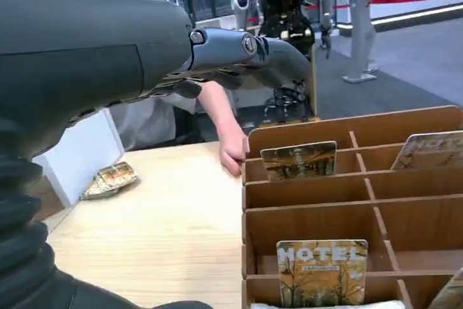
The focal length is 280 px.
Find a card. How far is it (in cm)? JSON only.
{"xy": [306, 160], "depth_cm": 21.2}
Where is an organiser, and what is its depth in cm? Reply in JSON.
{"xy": [423, 212], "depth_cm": 20.4}
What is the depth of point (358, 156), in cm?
23.3
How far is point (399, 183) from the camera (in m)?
0.219
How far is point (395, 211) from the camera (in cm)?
20.6
